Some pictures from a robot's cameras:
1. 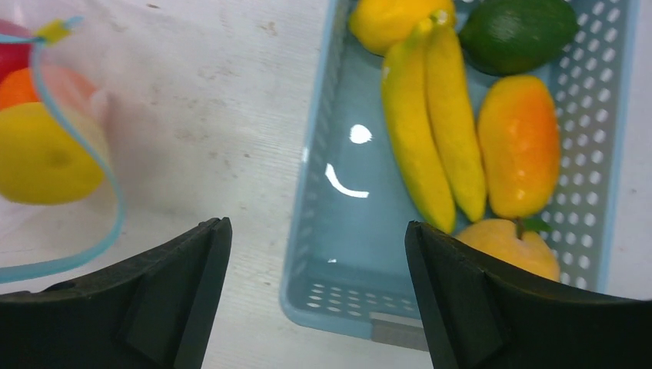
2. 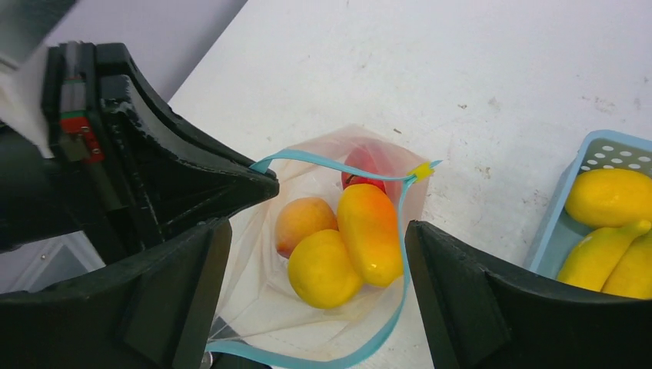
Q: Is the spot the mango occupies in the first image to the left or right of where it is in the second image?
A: Right
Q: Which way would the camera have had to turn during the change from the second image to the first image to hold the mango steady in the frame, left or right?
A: Right
